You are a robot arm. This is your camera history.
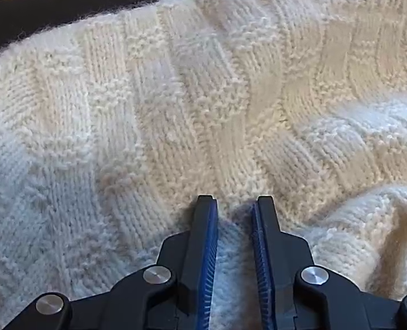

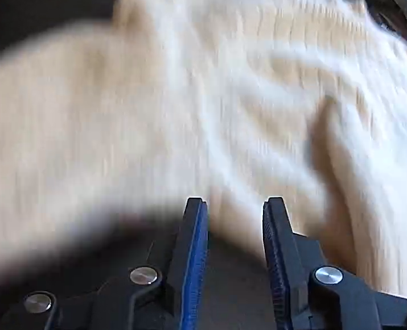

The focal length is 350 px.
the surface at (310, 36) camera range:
28.6 cm
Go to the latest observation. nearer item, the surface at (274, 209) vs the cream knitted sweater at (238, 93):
the surface at (274, 209)
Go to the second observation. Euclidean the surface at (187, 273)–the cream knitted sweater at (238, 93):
16.9 cm
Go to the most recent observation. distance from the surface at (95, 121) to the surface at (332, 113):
17.1 cm
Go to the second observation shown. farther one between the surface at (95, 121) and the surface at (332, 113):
the surface at (332, 113)
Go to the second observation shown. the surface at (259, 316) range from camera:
19.3 cm
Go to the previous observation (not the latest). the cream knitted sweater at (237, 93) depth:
12.3 cm
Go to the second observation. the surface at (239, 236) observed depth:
19.9 cm
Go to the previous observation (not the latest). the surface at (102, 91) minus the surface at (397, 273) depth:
3.0 cm
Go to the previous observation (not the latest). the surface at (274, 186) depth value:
12.1 cm
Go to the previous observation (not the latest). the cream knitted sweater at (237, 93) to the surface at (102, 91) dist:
5.1 cm
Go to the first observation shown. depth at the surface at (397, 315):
6.7 cm
